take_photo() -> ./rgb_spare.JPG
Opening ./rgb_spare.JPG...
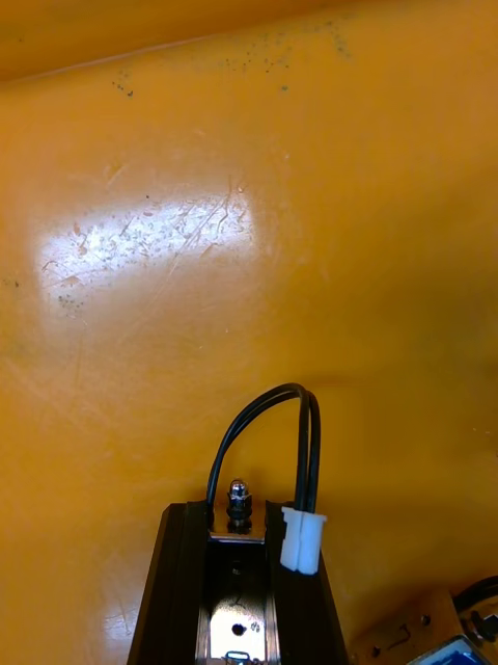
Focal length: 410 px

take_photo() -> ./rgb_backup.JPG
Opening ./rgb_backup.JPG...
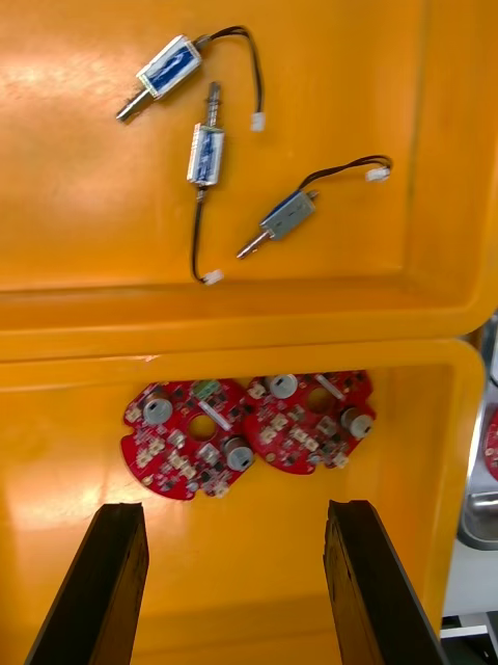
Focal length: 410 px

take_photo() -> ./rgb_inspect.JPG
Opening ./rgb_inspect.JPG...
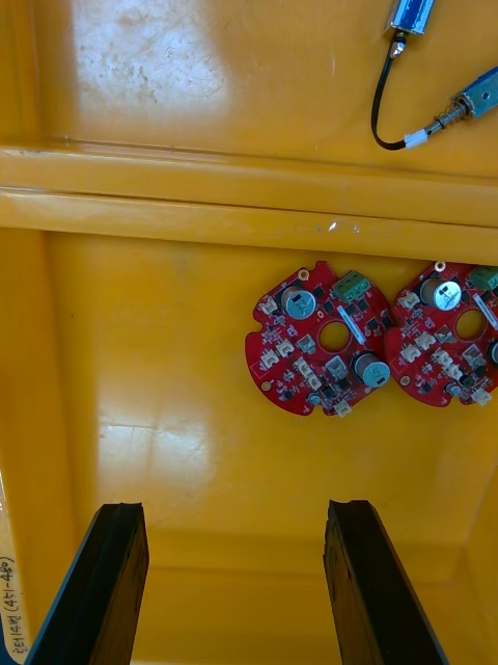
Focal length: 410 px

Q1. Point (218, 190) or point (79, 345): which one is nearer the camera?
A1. Point (218, 190)

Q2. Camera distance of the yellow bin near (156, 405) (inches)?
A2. 10.6 in

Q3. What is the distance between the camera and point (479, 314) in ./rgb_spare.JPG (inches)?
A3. 3.7 in

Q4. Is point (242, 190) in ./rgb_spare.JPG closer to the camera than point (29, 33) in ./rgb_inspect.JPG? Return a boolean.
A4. True

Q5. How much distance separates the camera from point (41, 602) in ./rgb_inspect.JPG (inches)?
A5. 10.6 in

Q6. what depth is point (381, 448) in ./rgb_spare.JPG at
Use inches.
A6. 3.9 in

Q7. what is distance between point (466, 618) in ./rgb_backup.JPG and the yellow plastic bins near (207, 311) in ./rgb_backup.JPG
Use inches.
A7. 15.3 in

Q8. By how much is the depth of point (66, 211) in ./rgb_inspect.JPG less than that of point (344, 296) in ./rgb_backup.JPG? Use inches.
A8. 2.5 in

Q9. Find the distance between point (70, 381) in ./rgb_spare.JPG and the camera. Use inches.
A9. 4.3 in

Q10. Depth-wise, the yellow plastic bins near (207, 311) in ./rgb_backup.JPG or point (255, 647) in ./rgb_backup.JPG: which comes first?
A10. The yellow plastic bins near (207, 311) in ./rgb_backup.JPG

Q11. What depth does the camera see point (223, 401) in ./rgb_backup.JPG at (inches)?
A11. 10.6 in

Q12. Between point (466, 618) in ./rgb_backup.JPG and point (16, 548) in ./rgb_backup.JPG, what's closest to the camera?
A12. Point (16, 548) in ./rgb_backup.JPG

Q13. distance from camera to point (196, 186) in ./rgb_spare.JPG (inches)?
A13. 4.0 in

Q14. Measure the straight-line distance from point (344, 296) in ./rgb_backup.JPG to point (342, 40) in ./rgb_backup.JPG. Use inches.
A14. 5.5 in

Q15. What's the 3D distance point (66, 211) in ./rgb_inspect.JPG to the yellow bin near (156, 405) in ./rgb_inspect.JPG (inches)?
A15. 5.7 in

